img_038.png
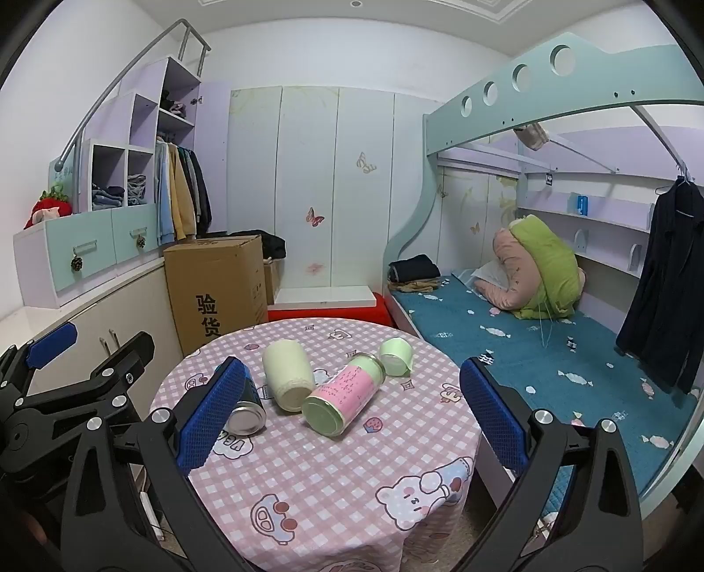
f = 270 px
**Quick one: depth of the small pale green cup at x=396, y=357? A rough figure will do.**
The distance between the lens and the small pale green cup at x=396, y=357 is 45 cm.

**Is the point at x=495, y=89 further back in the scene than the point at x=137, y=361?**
yes

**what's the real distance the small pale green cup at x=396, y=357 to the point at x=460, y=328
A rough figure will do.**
The vector from the small pale green cup at x=396, y=357 to the point at x=460, y=328 has a length of 92 cm.

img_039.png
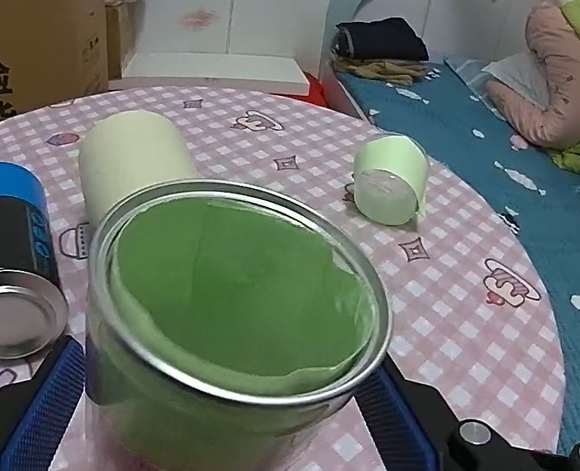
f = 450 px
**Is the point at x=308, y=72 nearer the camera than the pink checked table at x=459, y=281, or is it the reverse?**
Comparing the point at x=308, y=72 and the pink checked table at x=459, y=281, the smaller distance from the camera belongs to the pink checked table at x=459, y=281.

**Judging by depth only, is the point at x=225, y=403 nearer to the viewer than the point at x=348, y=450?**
yes

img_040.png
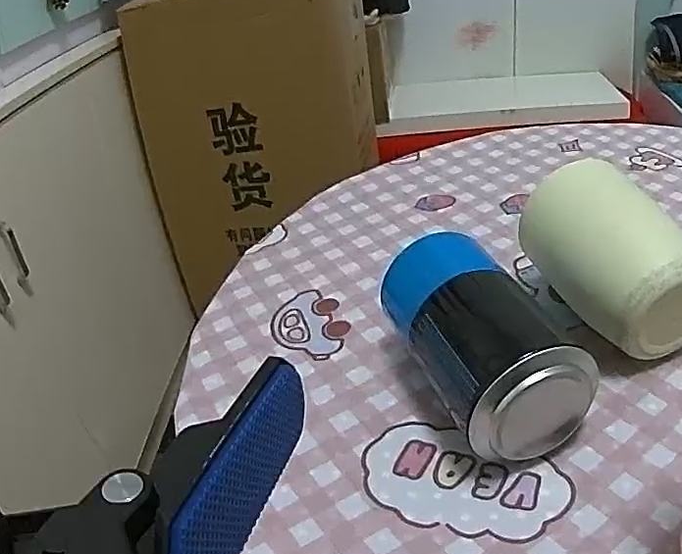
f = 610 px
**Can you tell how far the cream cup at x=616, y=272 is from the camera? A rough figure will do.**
The image puts the cream cup at x=616, y=272 at a depth of 27 cm.

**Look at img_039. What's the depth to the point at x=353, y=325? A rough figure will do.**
The distance from the camera to the point at x=353, y=325 is 11 cm.

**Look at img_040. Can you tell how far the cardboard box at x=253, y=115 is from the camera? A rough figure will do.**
Measured from the camera, the cardboard box at x=253, y=115 is 113 cm away.

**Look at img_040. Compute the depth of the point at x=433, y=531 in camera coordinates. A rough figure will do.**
The camera depth at the point at x=433, y=531 is 24 cm.

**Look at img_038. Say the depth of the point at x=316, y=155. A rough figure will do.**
The depth of the point at x=316, y=155 is 167 cm.

